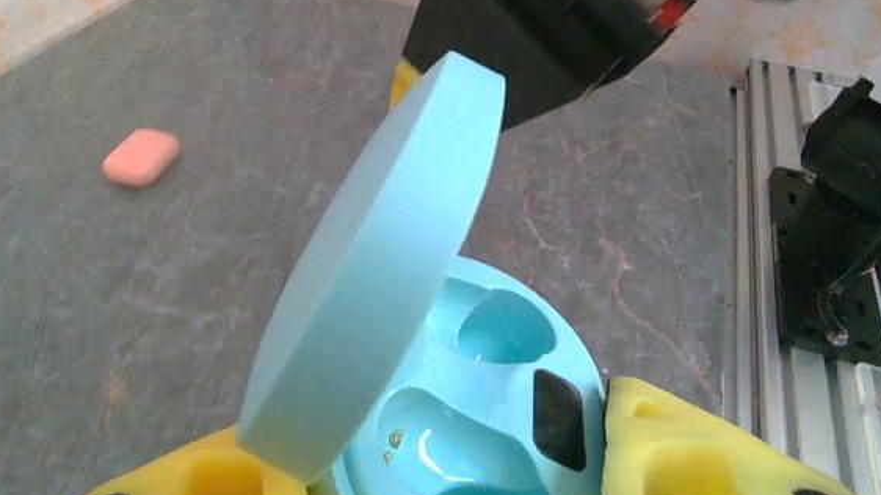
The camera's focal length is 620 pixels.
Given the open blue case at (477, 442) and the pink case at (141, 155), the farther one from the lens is the pink case.
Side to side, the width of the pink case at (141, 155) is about 6 cm.
